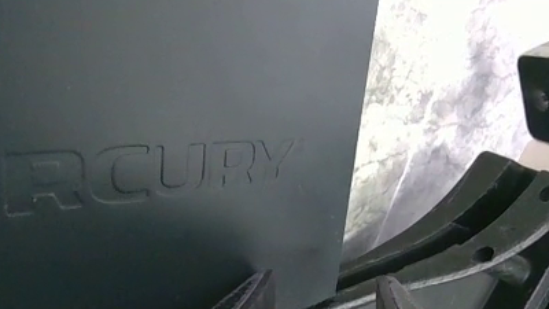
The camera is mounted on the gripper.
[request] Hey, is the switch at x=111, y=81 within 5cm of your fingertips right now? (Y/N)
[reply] N
